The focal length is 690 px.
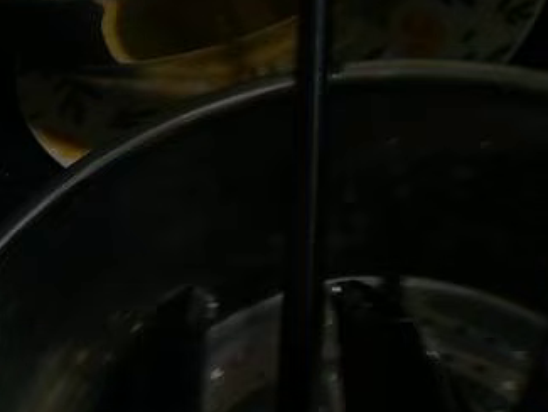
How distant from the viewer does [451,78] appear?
0.443 ft

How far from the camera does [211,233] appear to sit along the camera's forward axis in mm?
165

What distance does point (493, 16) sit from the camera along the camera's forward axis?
0.209 metres

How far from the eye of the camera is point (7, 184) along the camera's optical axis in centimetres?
24.0

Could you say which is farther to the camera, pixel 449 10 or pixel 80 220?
pixel 449 10

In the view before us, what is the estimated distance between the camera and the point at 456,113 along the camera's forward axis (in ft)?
0.461

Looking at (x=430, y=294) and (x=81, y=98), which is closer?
(x=430, y=294)

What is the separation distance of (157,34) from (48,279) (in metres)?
0.071

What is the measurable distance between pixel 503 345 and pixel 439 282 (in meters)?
0.020

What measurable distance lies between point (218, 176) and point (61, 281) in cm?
4.2

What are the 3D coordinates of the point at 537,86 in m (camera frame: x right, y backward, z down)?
(0.049, -0.133, -0.022)

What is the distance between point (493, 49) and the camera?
0.667 ft

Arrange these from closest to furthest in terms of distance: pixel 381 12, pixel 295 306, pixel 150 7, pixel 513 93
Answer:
pixel 295 306, pixel 513 93, pixel 150 7, pixel 381 12

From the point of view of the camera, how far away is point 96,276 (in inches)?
6.22

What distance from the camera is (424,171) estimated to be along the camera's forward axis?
153 mm

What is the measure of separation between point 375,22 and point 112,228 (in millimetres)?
111

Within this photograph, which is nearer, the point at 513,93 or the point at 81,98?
the point at 513,93

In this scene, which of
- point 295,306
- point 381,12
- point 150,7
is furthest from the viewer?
point 381,12

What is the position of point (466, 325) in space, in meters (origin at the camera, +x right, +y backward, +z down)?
(0.046, -0.169, 0.029)

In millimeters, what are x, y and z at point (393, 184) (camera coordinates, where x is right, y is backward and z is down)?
(27, -157, -5)

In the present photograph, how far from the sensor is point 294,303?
3.78 inches

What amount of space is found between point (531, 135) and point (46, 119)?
6.54 inches

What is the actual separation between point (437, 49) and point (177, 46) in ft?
0.255
